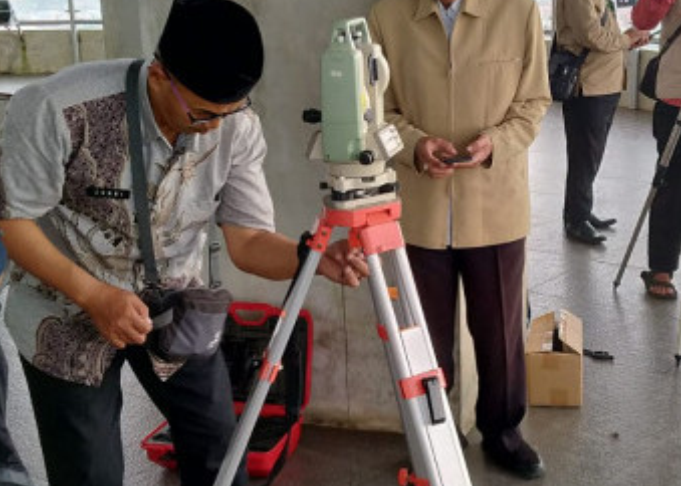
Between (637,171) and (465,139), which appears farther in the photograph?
(637,171)

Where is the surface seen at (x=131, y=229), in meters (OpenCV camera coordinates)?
(-0.48, -0.03, 2.54)

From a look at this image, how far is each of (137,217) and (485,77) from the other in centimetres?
146

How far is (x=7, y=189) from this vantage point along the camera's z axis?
2.40 meters

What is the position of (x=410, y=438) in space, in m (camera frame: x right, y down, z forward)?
(0.15, 0.41, 2.26)

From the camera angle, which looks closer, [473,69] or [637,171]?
[473,69]

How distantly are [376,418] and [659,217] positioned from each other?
2.18 m

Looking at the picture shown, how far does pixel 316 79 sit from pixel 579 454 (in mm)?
1680

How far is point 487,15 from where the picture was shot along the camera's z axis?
3.51 m

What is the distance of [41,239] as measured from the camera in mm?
2391

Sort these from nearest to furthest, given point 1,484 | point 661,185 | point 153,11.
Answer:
point 1,484
point 153,11
point 661,185

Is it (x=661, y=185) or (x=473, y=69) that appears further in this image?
(x=661, y=185)

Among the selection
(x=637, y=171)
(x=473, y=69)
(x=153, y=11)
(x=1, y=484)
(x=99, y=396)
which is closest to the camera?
(x=1, y=484)

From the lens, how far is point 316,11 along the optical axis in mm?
3902

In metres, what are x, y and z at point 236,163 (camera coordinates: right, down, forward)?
(-0.25, -0.19, 2.66)

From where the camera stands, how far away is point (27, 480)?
220 centimetres

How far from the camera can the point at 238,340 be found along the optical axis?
411 cm

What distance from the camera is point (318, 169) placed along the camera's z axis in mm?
4050

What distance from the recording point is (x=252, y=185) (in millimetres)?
2713

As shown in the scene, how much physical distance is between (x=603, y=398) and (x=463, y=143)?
143cm

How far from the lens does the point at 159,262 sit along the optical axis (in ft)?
8.52

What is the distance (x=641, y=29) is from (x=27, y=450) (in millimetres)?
3767

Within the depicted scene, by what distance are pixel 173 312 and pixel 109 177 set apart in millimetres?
335
